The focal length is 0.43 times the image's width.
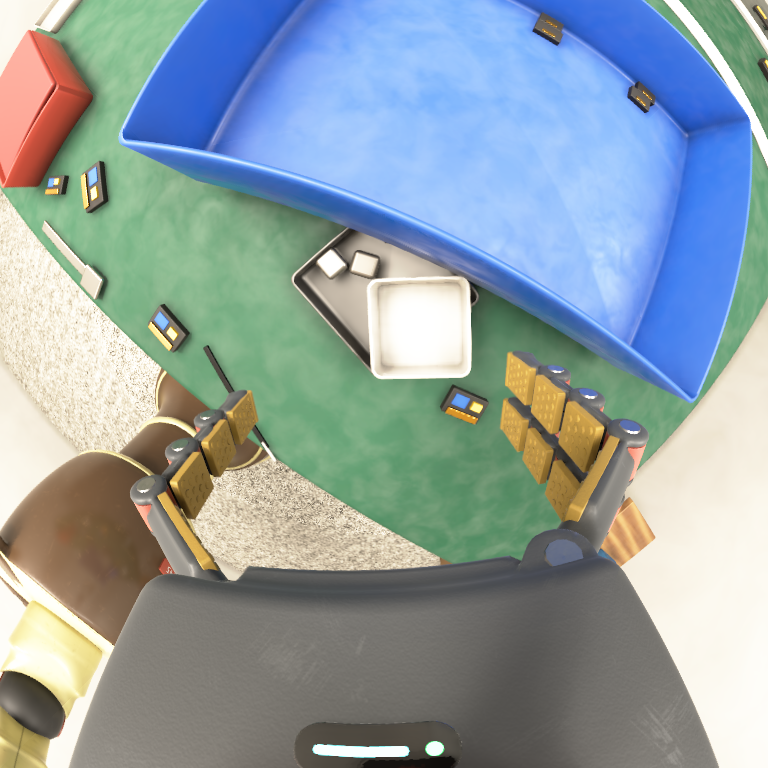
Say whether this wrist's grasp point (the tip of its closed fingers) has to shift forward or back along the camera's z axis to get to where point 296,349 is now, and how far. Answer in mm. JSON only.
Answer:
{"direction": "forward", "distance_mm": 207}

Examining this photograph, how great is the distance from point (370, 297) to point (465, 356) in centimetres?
10.5

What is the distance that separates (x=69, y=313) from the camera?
1.023 m

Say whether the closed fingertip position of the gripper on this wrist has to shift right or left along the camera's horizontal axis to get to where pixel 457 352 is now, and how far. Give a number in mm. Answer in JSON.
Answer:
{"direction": "right", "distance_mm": 78}

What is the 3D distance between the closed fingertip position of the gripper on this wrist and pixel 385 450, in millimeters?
276

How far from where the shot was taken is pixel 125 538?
376 mm

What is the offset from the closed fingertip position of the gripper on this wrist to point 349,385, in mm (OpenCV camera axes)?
(-39, -5, 226)

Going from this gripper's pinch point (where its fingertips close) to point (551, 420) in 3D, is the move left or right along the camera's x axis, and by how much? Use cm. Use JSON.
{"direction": "right", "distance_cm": 6.8}

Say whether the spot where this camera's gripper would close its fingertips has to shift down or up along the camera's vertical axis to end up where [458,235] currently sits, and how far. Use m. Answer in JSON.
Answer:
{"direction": "up", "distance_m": 0.149}

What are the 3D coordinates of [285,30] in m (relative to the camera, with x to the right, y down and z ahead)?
(-0.108, -0.387, 0.200)

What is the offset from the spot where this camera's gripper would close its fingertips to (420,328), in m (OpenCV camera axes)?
(0.040, -0.064, 0.163)

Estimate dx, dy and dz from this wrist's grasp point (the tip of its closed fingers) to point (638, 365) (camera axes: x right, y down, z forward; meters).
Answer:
(0.222, -0.023, 0.057)

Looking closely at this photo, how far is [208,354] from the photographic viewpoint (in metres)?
0.371

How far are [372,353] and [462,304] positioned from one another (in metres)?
0.103

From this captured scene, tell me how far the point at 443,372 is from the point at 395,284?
100 mm

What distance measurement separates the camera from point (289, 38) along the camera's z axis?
0.205 m

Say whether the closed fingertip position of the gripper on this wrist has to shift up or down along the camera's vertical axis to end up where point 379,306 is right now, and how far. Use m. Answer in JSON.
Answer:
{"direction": "up", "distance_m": 0.086}

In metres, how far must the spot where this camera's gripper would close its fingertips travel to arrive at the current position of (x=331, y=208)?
0.145

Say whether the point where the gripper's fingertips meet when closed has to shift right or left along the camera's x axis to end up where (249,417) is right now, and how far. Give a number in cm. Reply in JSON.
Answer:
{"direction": "left", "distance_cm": 6.6}

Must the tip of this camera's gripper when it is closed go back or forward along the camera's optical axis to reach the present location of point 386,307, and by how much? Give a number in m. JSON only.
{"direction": "forward", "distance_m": 0.162}
